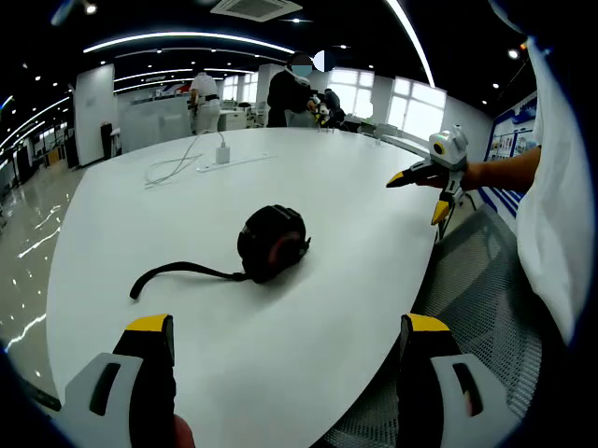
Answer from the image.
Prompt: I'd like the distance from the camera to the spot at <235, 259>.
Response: Around 27.2 cm.

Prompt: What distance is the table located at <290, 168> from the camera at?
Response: Around 60.8 cm.

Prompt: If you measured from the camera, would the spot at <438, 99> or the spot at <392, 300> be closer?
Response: The spot at <392, 300>.

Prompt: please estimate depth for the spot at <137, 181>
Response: Around 44.3 cm.

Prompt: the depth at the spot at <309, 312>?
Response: Around 22.0 cm.

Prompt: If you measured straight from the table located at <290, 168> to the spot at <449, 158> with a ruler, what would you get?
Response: Around 46.0 cm.

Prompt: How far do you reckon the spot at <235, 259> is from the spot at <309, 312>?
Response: Around 12.7 cm.

